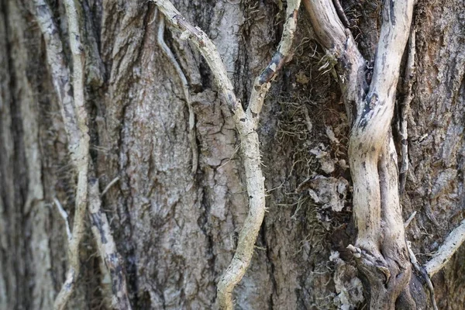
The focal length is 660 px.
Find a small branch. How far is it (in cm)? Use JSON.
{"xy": [407, 110], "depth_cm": 88.1}
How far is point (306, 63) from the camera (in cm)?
87.5
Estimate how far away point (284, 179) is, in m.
0.913
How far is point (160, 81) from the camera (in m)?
0.938
